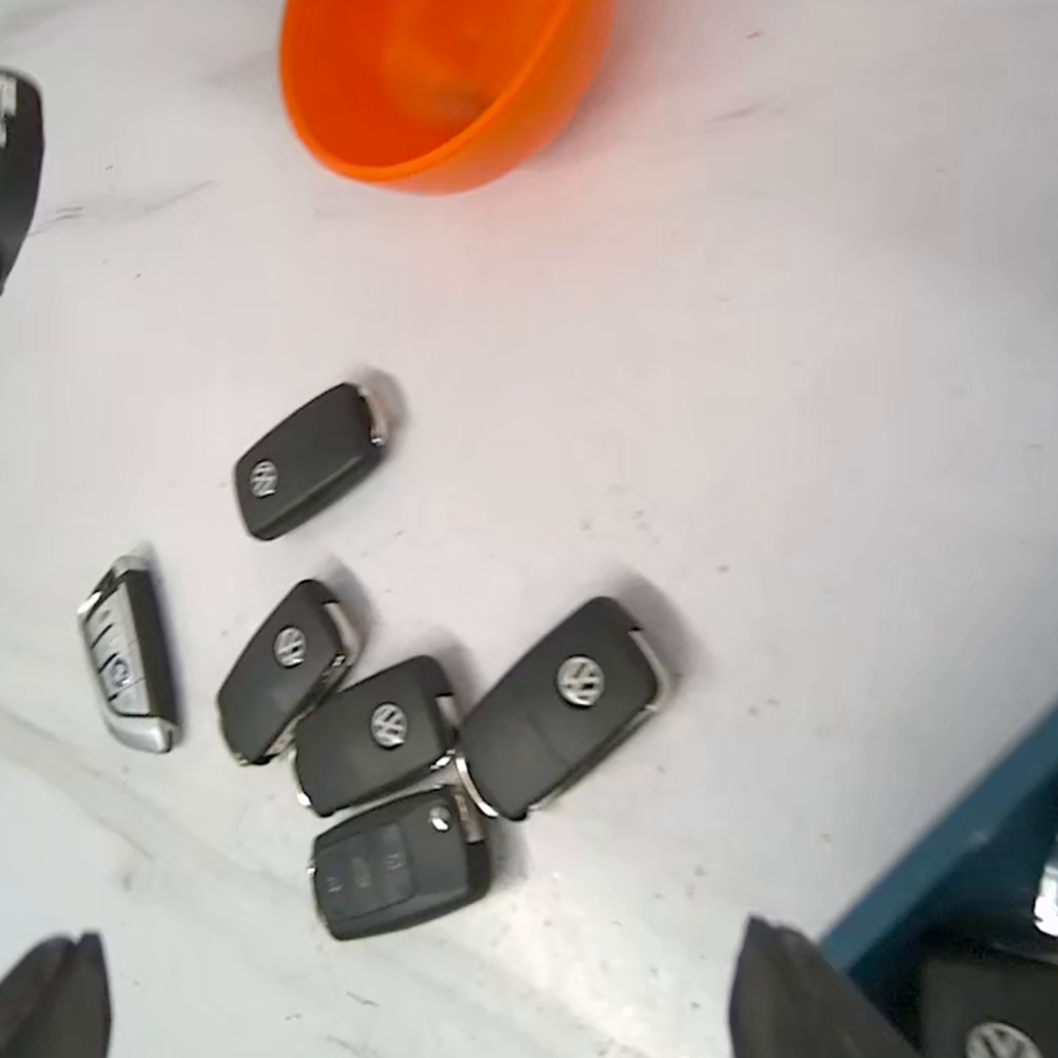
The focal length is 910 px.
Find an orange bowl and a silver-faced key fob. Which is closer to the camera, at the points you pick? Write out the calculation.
Orange bowl: at (449, 12), depth ≈ 30.8 cm
Silver-faced key fob: at (124, 626), depth ≈ 37.7 cm
Comparison: 30.8 < 37.7
Closer to the camera: orange bowl
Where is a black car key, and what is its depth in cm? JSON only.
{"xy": [395, 862], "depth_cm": 27.6}
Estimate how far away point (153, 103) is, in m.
0.44
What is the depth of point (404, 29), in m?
0.31
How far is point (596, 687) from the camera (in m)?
0.24
